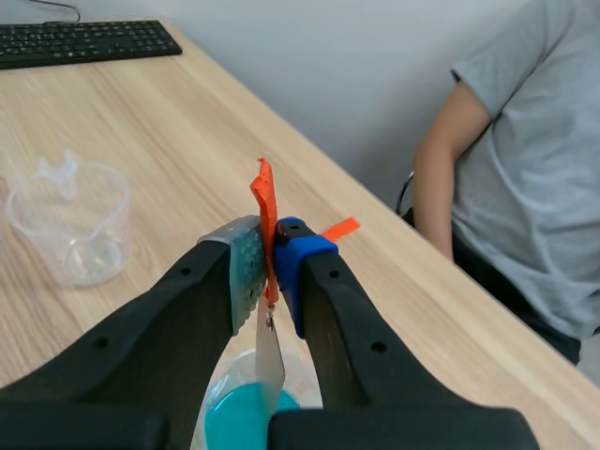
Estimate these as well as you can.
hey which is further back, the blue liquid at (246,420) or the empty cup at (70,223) The empty cup.
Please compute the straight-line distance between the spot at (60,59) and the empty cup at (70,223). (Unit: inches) ~14.1 in.
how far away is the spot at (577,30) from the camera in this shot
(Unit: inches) ~23.8 in.
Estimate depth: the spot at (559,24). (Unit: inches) ~24.3 in.
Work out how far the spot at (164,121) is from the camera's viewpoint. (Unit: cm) ~55.1 cm.
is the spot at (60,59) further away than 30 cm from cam Yes.
